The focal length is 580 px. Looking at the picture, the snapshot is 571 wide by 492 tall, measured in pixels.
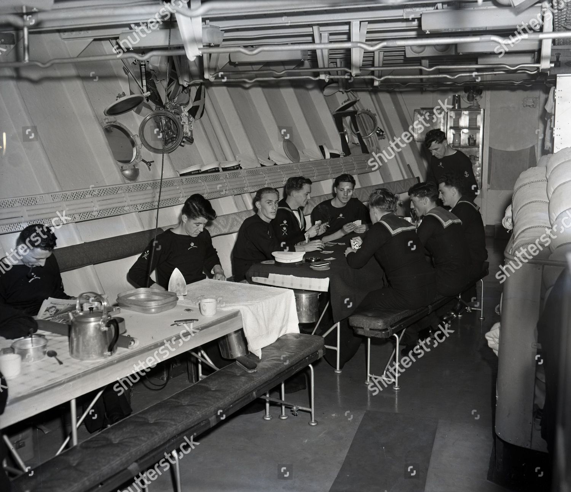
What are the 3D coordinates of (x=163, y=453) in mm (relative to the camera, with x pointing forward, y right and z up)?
(3059, -637, -1088)

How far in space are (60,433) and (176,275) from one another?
1.46 m

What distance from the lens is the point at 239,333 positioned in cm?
407

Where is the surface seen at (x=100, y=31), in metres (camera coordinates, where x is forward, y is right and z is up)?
(5.61, -1.78, 2.06)

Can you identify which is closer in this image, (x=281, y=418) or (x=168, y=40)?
(x=281, y=418)

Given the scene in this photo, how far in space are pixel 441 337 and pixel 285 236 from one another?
205 cm

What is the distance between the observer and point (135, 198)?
20.0 ft

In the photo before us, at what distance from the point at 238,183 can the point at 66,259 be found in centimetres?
277

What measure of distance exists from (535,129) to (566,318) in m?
10.6

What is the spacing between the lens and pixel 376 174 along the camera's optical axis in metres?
10.9

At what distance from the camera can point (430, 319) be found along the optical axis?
5.80 meters

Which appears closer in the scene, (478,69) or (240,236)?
(240,236)

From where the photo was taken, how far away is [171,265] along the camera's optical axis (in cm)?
528

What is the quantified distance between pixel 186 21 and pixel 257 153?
407 centimetres

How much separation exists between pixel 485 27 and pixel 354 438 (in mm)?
3482

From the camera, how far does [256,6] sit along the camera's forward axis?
147 inches

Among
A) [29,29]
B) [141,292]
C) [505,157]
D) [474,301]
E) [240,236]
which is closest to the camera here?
[141,292]

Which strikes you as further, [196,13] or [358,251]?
[358,251]

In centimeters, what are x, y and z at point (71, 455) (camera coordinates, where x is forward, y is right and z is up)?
(284, -104, -102)

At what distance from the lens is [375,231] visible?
512 cm

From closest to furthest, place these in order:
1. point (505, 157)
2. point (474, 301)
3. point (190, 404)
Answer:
point (190, 404), point (474, 301), point (505, 157)

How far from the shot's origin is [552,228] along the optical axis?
12.1 ft

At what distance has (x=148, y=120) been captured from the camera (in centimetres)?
646
